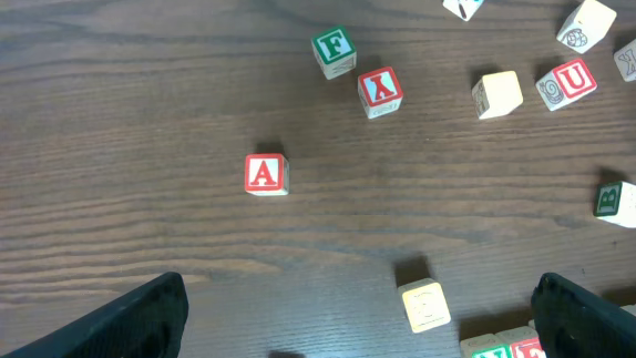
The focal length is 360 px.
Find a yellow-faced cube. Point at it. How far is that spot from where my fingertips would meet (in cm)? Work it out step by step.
Where the fingertips would meet: pixel (353, 294), depth ≈ 9.5 cm
Yellow-faced cube: pixel (422, 293), depth ≈ 27.2 cm
Ahead = object depth − fingertip depth = 27.2 − 9.5 = 17.7 cm
Right of the fingertips ≈ 5.1 cm
Down from the fingertips ≈ 6.2 cm
Straight-line distance = √(ahead² + right² + down²) = √(17.7² + 5.1² + 6.2²) = 19.4 cm
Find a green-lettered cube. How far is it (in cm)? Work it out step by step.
Location: (334, 45)
Opposite edges: (324, 31), (345, 72)
Apparent size = √((345 − 324)² + (72 − 31)²) = 46 px
True size ≈ 3.9 cm
Distance from the camera = focal length × true size ÷ apparent size = 360 × 3.9 ÷ 46 = 30.5 cm
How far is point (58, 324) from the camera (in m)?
0.292
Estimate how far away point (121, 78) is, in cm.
33.5
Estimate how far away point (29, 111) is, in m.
0.328
